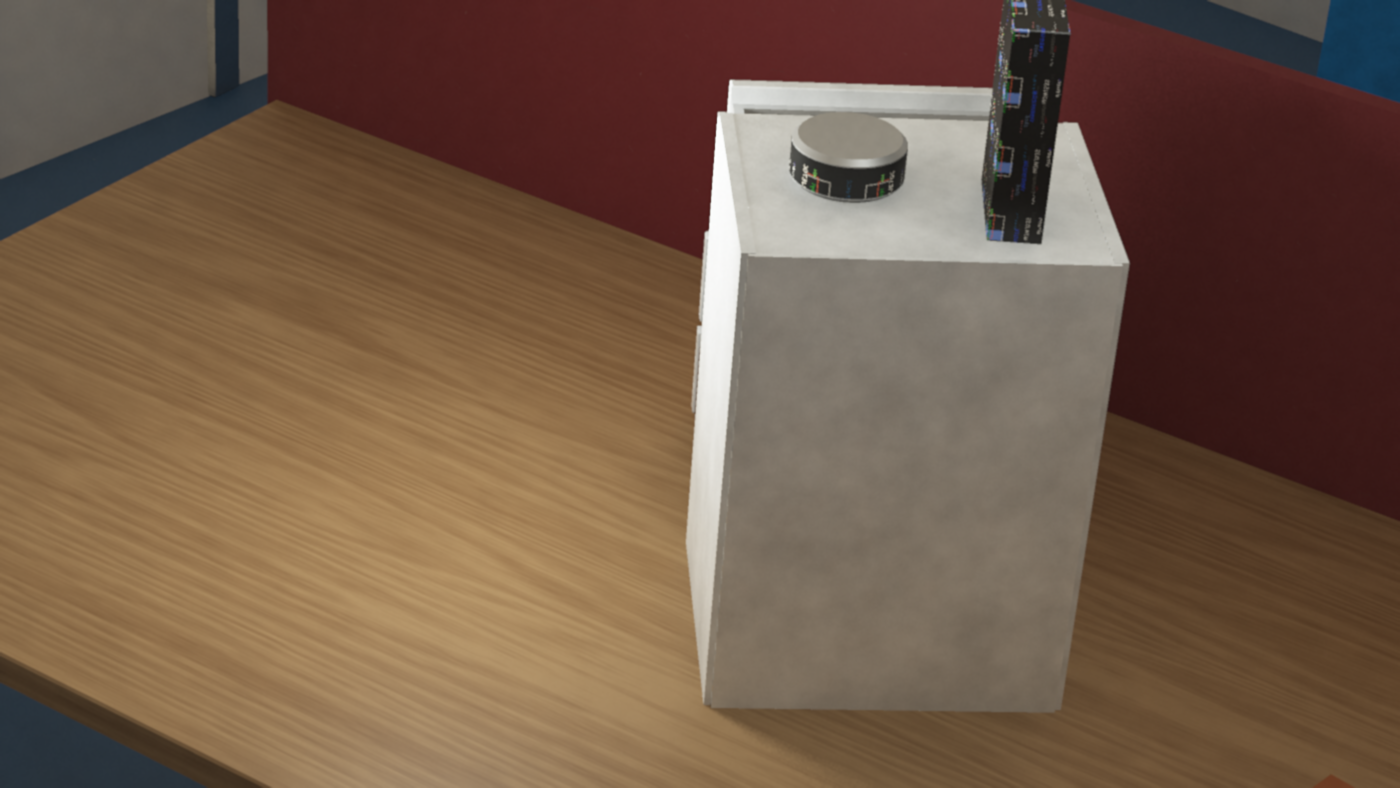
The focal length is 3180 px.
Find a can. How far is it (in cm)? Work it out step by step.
Location: (848, 157)
Edges: (790, 151), (905, 163)
Span in pixels = sqrt((905 - 790)^2 + (163 - 151)^2) = 116 px
Actual span ≈ 8.4 cm
Depth = focal length * actual span / span in pixels = 3180 * 8.4 / 116 = 230.3 cm
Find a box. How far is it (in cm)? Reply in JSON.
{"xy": [1024, 118], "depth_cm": 221.3}
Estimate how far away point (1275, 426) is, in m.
2.75
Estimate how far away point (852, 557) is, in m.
2.36
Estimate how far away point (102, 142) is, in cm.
504.8
